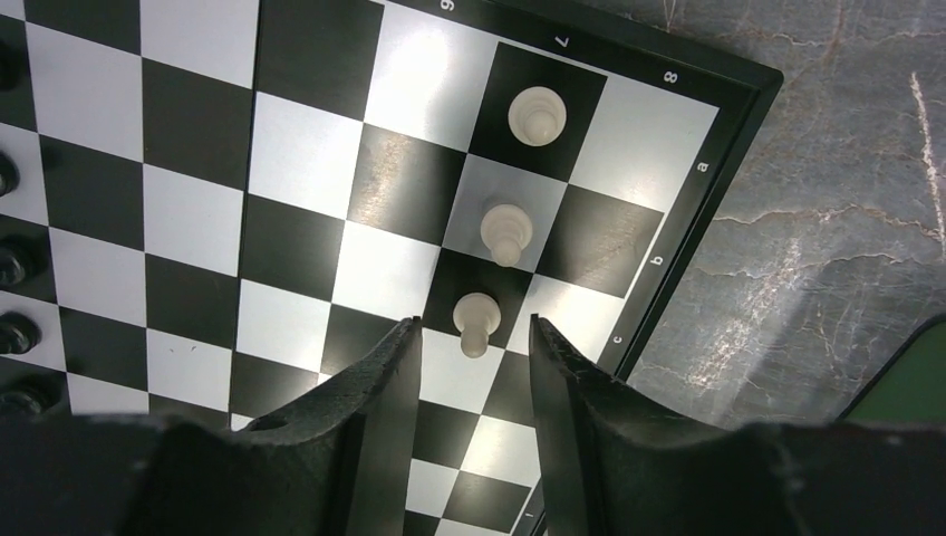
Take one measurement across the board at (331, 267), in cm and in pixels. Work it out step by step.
True span ≈ 21.8 cm
Opposite edges: (42, 267), (684, 267)
Span in the image = 684 - 42 = 642 px
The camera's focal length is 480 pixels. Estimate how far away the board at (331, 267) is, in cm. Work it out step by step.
Depth = focal length * true span / span in the image = 480 * 21.8 / 642 = 16.3 cm
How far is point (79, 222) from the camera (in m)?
0.158
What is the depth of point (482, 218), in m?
0.151
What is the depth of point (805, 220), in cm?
16.4
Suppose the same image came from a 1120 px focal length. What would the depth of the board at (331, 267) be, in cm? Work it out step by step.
Depth = focal length * true span / span in the image = 1120 * 21.8 / 642 = 38.0 cm
